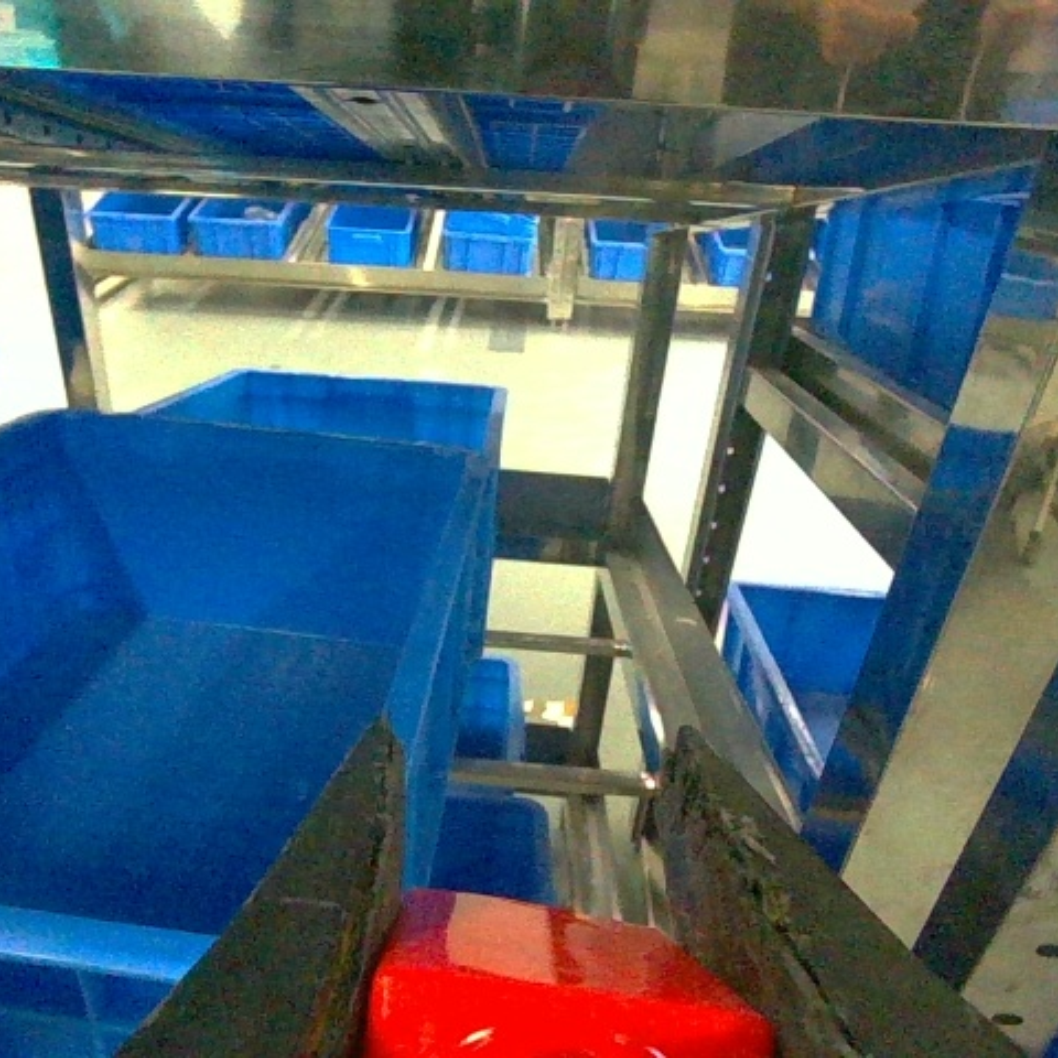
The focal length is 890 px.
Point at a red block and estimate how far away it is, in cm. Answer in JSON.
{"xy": [558, 979], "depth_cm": 7.2}
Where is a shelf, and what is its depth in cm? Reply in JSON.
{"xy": [640, 397], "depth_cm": 97.3}
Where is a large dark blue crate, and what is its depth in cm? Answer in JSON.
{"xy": [65, 664], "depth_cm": 62.5}
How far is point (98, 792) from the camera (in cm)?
51.8
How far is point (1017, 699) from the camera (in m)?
0.258
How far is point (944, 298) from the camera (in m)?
0.713
